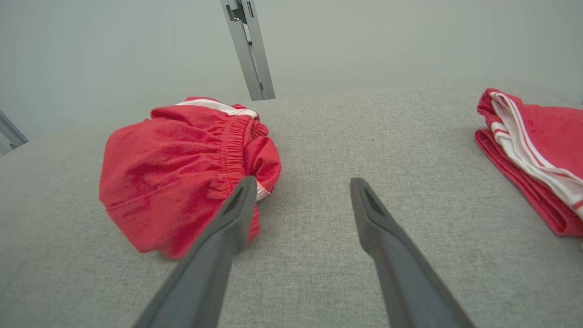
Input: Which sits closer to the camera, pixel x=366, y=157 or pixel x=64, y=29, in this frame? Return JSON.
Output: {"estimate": "pixel x=366, y=157"}
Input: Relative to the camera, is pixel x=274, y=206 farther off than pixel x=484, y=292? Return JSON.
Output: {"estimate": true}
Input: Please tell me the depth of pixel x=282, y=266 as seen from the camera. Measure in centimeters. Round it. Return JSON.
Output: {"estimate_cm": 17}
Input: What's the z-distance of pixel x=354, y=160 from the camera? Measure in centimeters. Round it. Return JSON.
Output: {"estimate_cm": 24}
